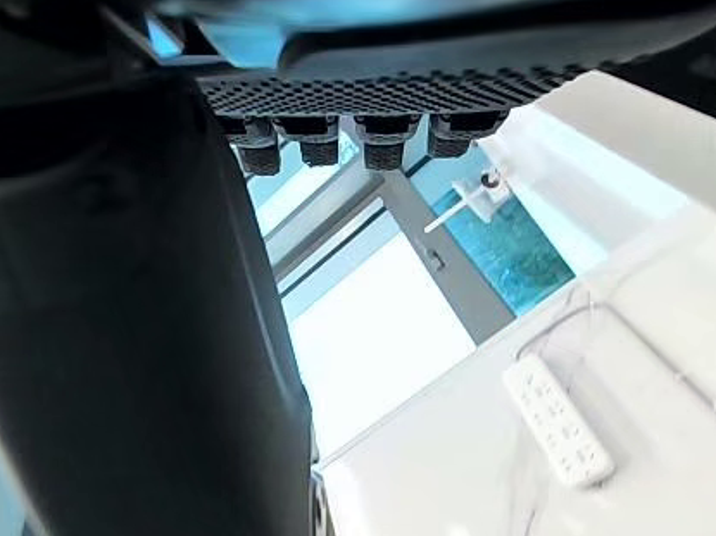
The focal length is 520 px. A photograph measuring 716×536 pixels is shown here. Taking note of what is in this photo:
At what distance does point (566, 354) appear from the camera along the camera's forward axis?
879 mm

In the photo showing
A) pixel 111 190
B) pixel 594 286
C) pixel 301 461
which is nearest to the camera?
pixel 111 190

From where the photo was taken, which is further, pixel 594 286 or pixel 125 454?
pixel 594 286

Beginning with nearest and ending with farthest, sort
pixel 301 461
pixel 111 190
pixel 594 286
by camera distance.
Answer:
1. pixel 111 190
2. pixel 301 461
3. pixel 594 286

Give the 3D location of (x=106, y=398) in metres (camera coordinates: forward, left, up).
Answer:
(0.051, 0.025, -0.013)

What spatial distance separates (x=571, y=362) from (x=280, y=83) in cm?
88.3

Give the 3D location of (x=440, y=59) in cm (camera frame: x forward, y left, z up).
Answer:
(6.1, -1.0, 2.4)

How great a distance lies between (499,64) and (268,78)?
3.0cm

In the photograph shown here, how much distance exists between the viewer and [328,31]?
0.05 meters

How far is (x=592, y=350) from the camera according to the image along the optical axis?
0.85 metres

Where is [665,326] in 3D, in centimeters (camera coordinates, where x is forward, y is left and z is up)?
(60.1, -34.5, -6.7)

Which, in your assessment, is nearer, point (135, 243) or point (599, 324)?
point (135, 243)

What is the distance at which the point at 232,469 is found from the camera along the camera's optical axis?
2.37 inches

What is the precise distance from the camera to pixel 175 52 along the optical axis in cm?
5.5

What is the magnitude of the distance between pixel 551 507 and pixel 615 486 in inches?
3.64

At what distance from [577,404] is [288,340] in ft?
2.75

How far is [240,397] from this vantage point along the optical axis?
60 mm

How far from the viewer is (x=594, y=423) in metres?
0.78

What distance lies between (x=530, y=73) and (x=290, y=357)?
5.0cm

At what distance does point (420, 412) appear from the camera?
102.1 cm

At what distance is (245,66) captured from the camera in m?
0.06

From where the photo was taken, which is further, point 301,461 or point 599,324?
point 599,324
